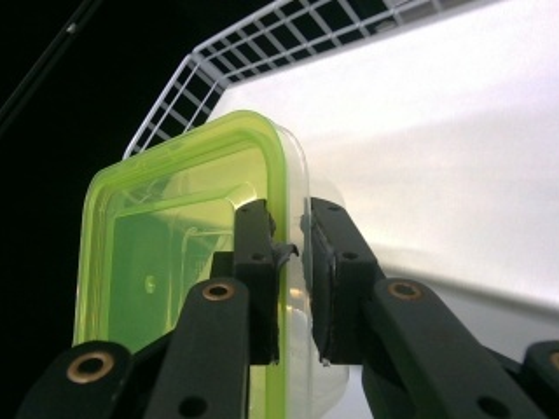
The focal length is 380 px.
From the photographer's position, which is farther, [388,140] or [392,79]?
[392,79]

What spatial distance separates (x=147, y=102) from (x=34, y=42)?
1.120 ft

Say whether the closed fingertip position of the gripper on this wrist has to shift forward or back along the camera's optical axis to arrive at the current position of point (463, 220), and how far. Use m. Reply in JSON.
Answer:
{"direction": "forward", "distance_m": 0.034}

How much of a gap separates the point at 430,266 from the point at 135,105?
120.3cm

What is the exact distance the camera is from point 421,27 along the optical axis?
22.5cm

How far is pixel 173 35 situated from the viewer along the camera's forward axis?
122.6 cm

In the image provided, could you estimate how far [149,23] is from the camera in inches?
45.96

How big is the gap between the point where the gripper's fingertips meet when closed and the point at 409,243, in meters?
0.069

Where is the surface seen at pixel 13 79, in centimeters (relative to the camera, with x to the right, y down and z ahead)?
(-71.2, -34.9, 96.2)

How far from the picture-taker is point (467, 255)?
140 millimetres

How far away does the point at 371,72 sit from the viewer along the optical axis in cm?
23.6

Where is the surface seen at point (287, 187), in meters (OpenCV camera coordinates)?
(0.002, -0.007, 0.114)

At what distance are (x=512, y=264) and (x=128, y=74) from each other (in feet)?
4.049

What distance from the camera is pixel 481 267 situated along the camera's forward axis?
0.442 feet

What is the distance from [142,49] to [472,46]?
1186 mm

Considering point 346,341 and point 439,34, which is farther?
point 439,34

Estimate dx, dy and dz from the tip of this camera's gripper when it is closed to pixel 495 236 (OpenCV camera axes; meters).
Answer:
(0.073, 0.003, 0.023)

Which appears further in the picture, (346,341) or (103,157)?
(103,157)

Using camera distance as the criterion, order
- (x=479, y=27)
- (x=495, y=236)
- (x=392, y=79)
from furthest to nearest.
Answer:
(x=392, y=79)
(x=479, y=27)
(x=495, y=236)

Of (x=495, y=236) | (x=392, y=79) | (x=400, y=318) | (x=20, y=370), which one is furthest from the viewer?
(x=20, y=370)

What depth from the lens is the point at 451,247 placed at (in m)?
0.146

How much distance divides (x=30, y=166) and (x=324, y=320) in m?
1.169

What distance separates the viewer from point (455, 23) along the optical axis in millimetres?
206

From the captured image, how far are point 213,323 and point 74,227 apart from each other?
1215 mm

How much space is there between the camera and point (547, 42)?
161mm

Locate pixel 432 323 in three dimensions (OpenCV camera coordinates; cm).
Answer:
(2.6, 2.0, 6.7)

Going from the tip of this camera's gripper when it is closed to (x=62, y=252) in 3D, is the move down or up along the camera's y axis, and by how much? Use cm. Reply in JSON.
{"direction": "down", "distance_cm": 12.3}
